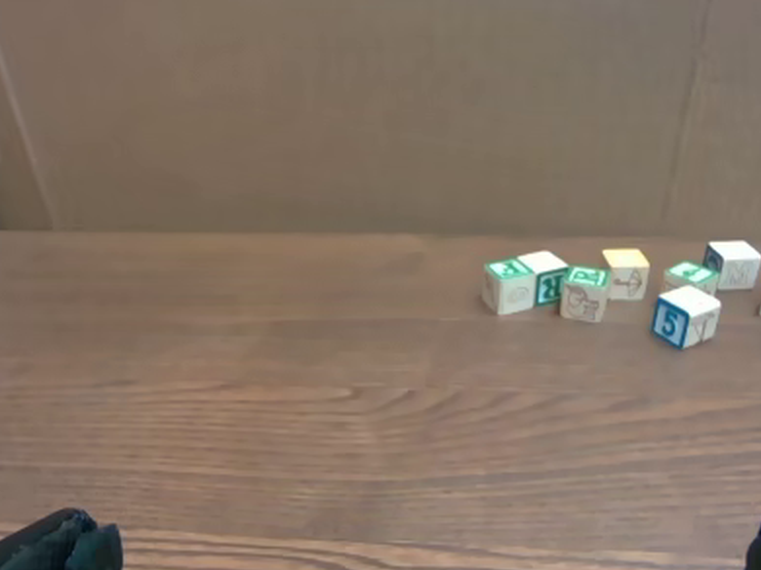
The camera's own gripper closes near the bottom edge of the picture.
With the gripper as reference, the loose cubes at 697,299 sit to the right.
From the viewpoint of this photo, the loose cubes at 697,299 are 42.7 cm away.
